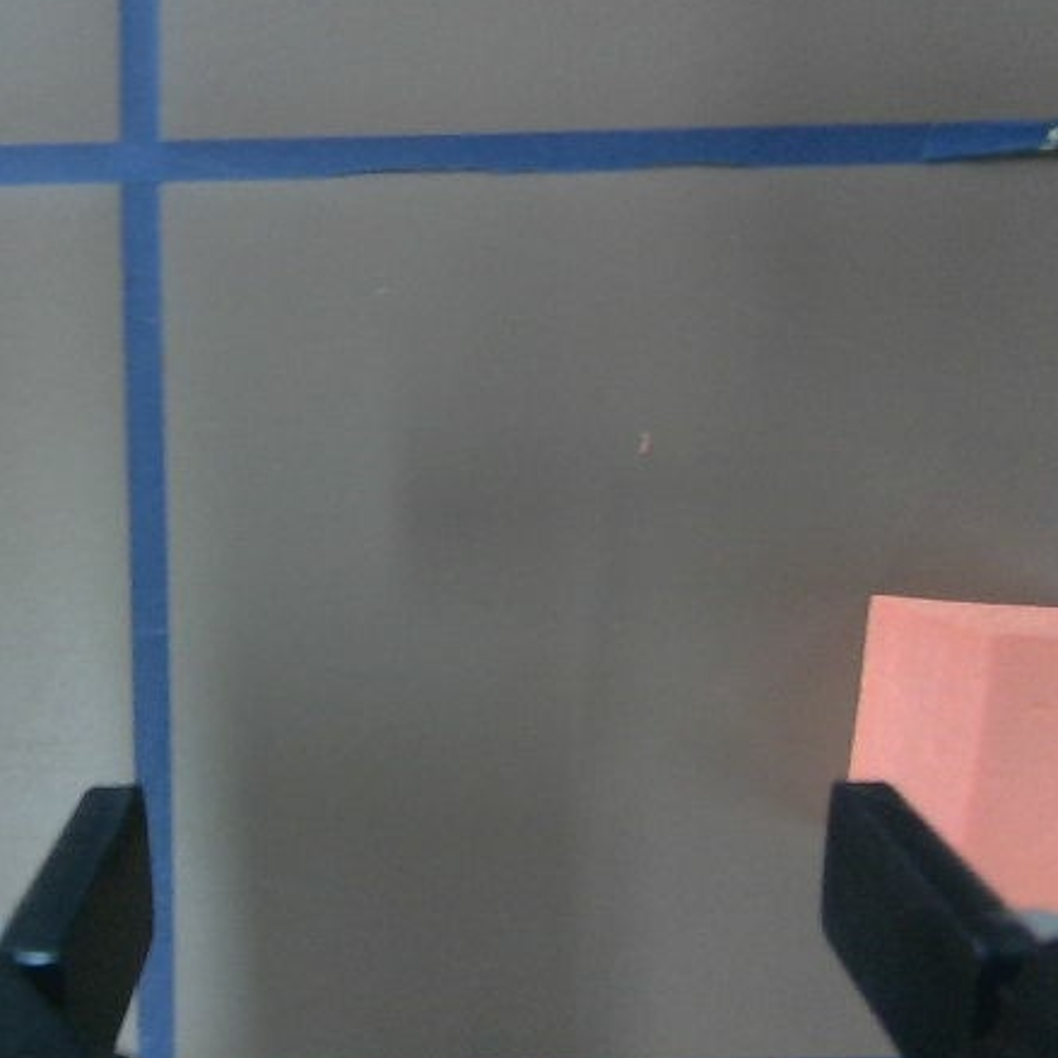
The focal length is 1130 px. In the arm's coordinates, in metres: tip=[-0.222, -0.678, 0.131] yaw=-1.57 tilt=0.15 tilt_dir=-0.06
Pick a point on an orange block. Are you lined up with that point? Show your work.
Orange block: at (1006, 716)
Where the gripper would land: (456, 667)
Offset right in the picture ≈ 0.110 m
Offset up in the picture ≈ -0.001 m
Picture right, in the arm's axes = (cos(yaw), sin(yaw)) = (cos(-1.57), sin(-1.57)) = (0.001, -1.000)
Picture up, in the arm's axes = (-sin(yaw), cos(yaw)) = (1.000, 0.001)
Move = offset right × picture right + offset up × picture up = 0.110 × (0.001, -1.000) + (-0.001) × (1.000, 0.001) = (-0.001, -0.110) m
Goal = tip + move = (-0.222, -0.678) + (-0.001, -0.110) = (-0.223, -0.788) m
Length of the move = √((-0.001)² + (-0.110)²) = 0.110 m
Lined up (within 0.02 m)? 0.110 ≥ 0.02, so no
